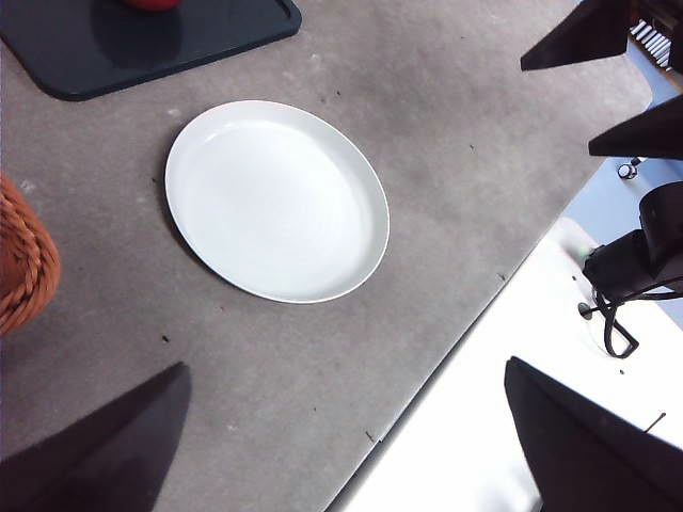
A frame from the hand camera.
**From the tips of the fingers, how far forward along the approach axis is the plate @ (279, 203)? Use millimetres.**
290 mm.

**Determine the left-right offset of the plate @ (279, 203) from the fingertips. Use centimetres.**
Estimate: 6 cm left.

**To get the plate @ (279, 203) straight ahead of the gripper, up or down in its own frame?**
Go down.

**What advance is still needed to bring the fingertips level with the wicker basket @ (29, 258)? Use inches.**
Close to 5 in.

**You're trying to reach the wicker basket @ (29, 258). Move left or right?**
For the wicker basket @ (29, 258), it's left.

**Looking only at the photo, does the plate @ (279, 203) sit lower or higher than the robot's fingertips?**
In the photo, the plate @ (279, 203) appears higher than the robot's fingertips.

